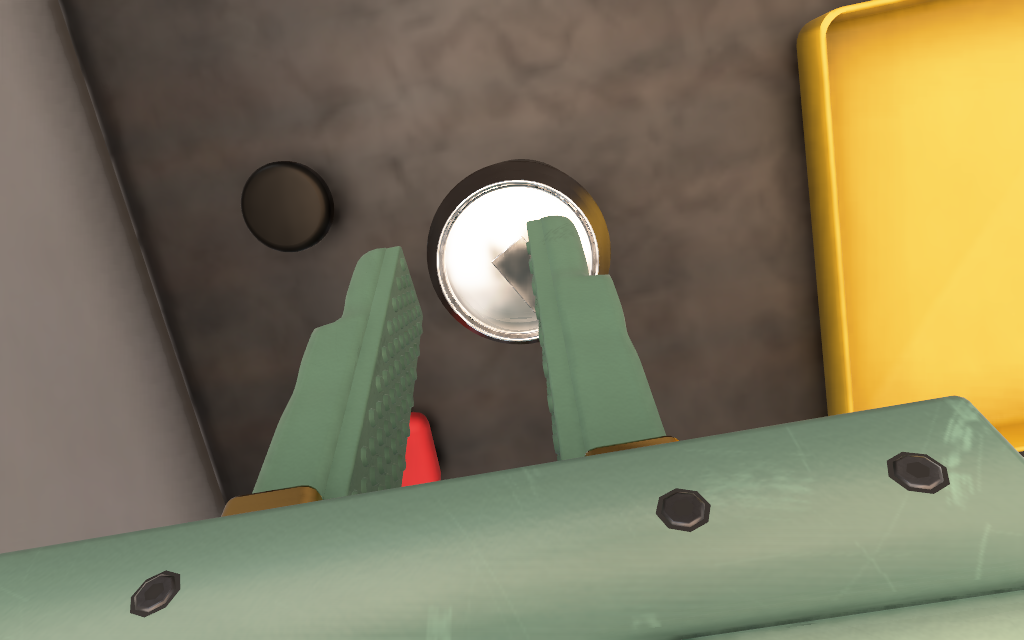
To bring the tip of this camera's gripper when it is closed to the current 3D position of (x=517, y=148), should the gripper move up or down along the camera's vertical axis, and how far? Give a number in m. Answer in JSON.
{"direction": "up", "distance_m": 0.073}

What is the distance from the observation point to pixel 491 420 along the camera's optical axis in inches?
14.02

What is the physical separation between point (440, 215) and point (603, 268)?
6.1cm

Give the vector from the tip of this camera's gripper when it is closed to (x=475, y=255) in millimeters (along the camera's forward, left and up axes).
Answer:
(74, 3, 11)

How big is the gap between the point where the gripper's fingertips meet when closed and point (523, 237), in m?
0.07

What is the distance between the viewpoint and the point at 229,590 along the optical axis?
0.200ft

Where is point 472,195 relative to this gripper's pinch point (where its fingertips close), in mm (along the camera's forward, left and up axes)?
(66, 4, 30)

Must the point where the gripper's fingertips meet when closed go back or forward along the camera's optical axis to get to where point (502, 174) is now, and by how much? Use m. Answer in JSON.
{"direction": "forward", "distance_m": 0.072}

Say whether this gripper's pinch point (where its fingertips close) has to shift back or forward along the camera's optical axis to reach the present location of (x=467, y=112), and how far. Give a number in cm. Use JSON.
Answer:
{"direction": "forward", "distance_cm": 16.5}

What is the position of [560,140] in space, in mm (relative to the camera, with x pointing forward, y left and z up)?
(319, -24, 88)

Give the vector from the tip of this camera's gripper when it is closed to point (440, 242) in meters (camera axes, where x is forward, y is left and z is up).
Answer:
(0.071, 0.015, 0.015)

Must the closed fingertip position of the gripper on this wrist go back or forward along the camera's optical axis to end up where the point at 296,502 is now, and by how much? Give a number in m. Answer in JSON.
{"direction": "back", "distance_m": 0.070}

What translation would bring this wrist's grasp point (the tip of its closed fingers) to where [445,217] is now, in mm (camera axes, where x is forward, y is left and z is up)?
(75, 14, 24)

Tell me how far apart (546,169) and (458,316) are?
6.1 centimetres

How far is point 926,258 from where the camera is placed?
1.066 ft

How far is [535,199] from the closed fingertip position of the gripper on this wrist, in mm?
77

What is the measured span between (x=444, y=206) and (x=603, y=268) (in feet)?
0.20

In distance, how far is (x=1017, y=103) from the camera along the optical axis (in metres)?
0.31

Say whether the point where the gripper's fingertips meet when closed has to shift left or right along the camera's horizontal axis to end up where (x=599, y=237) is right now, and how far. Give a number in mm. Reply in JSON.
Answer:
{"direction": "right", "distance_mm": 40}

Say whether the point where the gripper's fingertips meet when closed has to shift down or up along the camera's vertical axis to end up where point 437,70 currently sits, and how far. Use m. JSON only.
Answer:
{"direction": "up", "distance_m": 0.108}
